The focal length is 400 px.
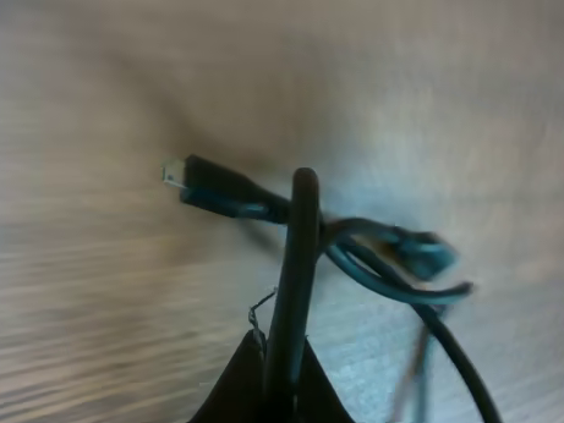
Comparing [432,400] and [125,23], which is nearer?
[125,23]

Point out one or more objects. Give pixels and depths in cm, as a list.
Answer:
- small plug [207,185]: 12.8 cm

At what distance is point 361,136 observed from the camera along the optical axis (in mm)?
170

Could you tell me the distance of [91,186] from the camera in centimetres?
11.8

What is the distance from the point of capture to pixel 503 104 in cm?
22.1

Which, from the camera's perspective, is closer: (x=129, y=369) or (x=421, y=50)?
(x=129, y=369)

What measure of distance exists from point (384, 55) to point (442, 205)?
0.081 meters

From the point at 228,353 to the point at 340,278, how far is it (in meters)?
0.057

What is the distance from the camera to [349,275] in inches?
6.51

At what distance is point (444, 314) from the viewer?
215 millimetres

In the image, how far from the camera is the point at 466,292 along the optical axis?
0.729 ft

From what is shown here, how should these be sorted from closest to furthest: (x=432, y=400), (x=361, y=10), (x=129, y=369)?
(x=129, y=369)
(x=361, y=10)
(x=432, y=400)

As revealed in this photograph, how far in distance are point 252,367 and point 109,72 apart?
0.309 ft

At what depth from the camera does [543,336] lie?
278 mm

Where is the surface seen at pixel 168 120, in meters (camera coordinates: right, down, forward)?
(-0.037, -0.029, 0.127)

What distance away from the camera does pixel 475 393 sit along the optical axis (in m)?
0.239

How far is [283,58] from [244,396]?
4.71 inches

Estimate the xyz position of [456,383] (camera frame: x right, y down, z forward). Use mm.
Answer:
(101, 100, 229)
